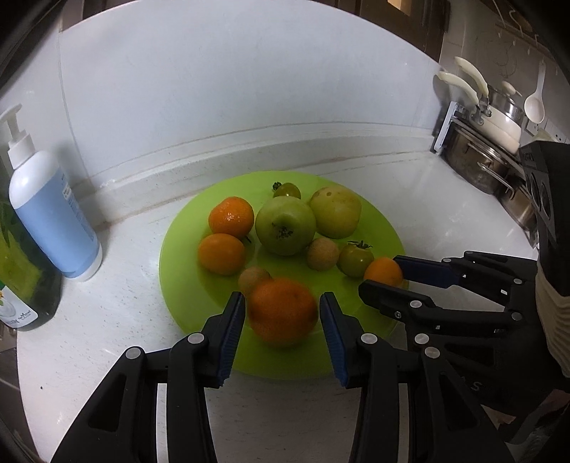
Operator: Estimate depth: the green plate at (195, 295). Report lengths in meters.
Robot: 0.150 m
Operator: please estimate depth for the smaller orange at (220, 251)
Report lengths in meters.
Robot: 0.159 m
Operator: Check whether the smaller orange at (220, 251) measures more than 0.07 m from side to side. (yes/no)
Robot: no
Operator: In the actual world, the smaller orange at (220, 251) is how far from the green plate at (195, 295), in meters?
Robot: 0.038 m
